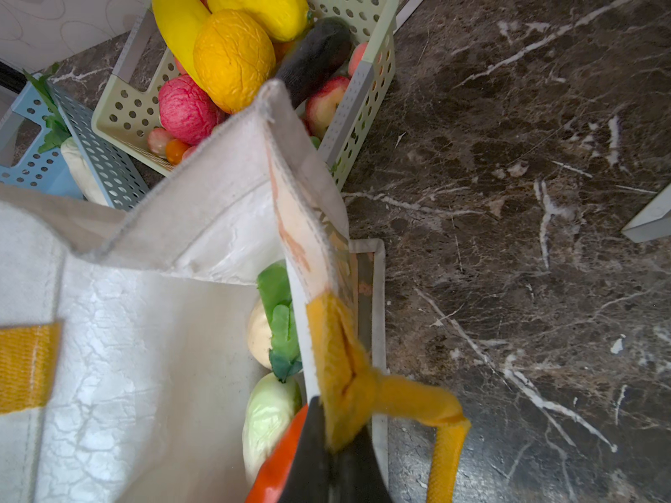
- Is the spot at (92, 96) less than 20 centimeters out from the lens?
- no
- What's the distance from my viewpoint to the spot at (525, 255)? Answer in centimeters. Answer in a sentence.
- The range from the camera to the spot at (525, 255) is 23.7 centimeters.
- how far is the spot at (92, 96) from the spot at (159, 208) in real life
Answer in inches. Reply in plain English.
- Straight-line distance, the spot at (159, 208) to the spot at (92, 96): 21.6 inches.
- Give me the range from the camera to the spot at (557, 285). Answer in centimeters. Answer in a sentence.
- Relative to the camera, the spot at (557, 285) sits at a depth of 22.7 centimeters.
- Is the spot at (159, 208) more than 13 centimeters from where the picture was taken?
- no
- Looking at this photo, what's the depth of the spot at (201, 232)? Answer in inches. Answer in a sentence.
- In this image, the depth of the spot at (201, 232) is roughly 4.9 inches.
